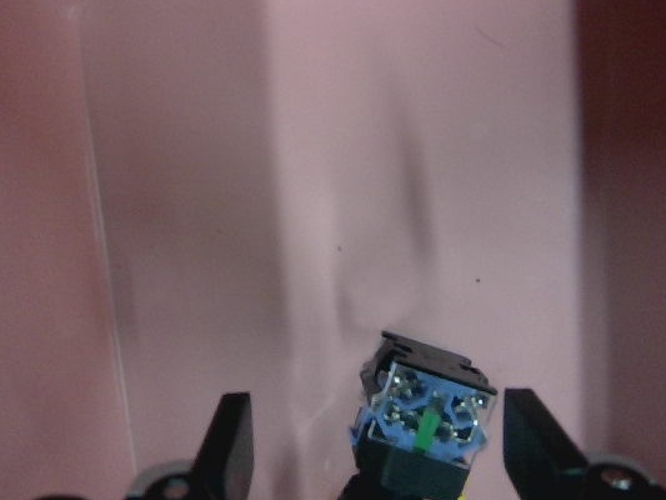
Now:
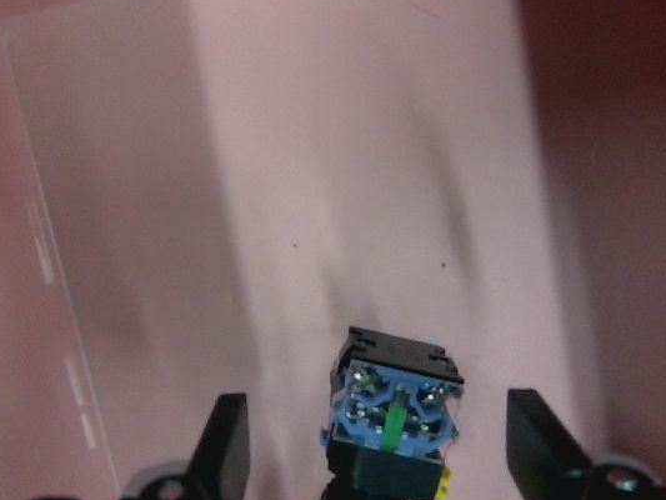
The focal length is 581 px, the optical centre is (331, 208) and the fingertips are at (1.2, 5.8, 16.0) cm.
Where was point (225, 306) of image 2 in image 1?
[265, 301]
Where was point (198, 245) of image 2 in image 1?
[244, 239]
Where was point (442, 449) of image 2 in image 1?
[470, 455]
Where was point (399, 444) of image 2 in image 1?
[429, 447]
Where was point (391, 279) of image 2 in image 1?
[427, 289]
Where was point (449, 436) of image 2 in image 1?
[477, 444]
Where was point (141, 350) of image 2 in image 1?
[177, 336]
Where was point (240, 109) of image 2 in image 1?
[302, 113]
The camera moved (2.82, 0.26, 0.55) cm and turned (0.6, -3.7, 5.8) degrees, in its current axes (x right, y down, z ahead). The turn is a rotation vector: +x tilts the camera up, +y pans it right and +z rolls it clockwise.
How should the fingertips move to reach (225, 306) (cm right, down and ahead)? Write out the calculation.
In image 1: (265, 301)
Lens distortion: small
Without the rotation = (265, 301) rotated by (-0.6, 3.7, -5.8) degrees = (313, 311)
Parallax in x = 313 - 225 = 88 px
Pixels from centre = 313 - 331 = -18 px
Depth = (focal length * move right - pixels from centre * move ahead) / parallax = (581 * 2.82 - (-18) * 0.55) / 88 = (1638.42 - (-9.9)) / 88 = 1648.32 / 88 = 18.7 cm
Right of the camera = (x - centre x) * depth / focal length = (225 - 331) * 18.7 / 581 = -3.4 cm
Down from the camera = (y - centre y) * depth / focal length = (306 - 208) * 18.7 / 581 = 3.2 cm
From the fingertips = (right, down, depth) - fingertips = (-3.4, 3.2, 18.7) - (1.2, 5.8, 16.0) = (-4.6, -2.6, 2.7) cm
Between the fingers? no
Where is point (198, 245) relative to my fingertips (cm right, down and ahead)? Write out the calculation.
In image 1: (244, 239)
Lens distortion: small
Without the rotation = (244, 239) rotated by (-0.6, 3.7, -5.8) degrees = (286, 252)
Parallax in x = 286 - 198 = 88 px
Pixels from centre = 286 - 331 = -45 px
Depth = (focal length * move right - pixels from centre * move ahead) / parallax = (581 * 2.82 - (-45) * 0.55) / 88 = (1638.42 - (-24.75)) / 88 = 1663.17 / 88 = 18.9 cm
Right of the camera = (x - centre x) * depth / focal length = (198 - 331) * 18.9 / 581 = -4.3 cm
Down from the camera = (y - centre y) * depth / focal length = (245 - 208) * 18.9 / 581 = 1.2 cm
From the fingertips = (right, down, depth) - fingertips = (-4.3, 1.2, 18.9) - (1.2, 5.8, 16.0) = (-5.5, -4.6, 2.9) cm
Between the fingers? no
